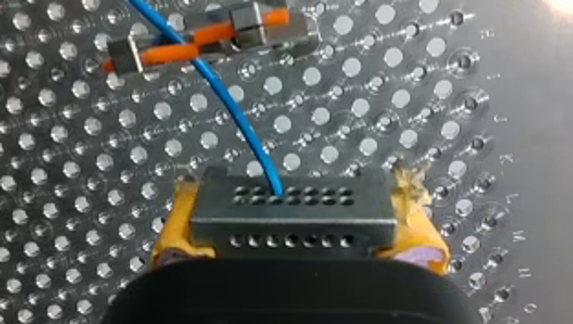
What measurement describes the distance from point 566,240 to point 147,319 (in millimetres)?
252

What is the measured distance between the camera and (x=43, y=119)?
0.989 ft

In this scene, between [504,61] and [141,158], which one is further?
[141,158]

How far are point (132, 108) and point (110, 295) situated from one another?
112 mm

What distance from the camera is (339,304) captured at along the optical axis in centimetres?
7.9

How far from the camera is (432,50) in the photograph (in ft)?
0.857

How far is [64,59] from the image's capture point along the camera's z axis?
0.290 metres

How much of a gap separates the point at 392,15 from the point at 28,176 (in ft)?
0.707

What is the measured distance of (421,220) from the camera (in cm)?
12.2

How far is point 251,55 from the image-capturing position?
0.275 m

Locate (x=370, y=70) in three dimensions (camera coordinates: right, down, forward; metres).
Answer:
(0.041, -0.045, 0.268)

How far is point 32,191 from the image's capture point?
0.312 metres

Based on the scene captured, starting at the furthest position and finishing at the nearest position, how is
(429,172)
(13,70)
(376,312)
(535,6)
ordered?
(13,70), (429,172), (535,6), (376,312)

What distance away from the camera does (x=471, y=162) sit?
0.889ft

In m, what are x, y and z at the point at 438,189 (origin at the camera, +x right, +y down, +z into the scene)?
(0.078, 0.014, 0.279)

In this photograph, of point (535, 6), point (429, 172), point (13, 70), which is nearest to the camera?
point (535, 6)

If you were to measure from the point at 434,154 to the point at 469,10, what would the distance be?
0.070 meters

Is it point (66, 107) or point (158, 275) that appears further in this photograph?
point (66, 107)

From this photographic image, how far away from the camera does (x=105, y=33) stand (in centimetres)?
28.4

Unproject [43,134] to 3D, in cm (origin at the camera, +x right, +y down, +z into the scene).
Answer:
(-13.3, -1.5, 30.2)

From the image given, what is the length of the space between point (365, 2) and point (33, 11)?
0.556ft

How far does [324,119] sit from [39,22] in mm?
156
